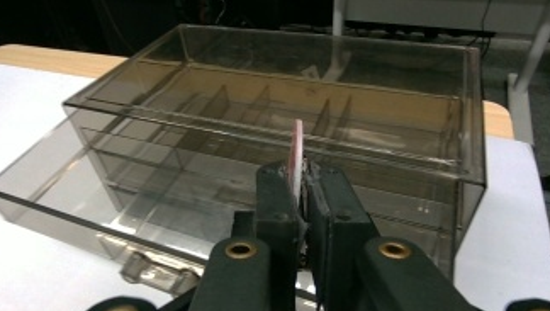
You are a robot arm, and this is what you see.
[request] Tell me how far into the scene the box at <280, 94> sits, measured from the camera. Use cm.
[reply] 31.1
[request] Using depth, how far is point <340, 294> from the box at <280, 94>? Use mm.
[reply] 249
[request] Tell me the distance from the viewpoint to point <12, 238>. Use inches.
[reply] 10.9
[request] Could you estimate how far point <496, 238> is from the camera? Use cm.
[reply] 25.4
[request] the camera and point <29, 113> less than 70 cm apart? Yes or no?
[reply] yes
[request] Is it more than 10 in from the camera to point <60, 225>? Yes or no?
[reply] no
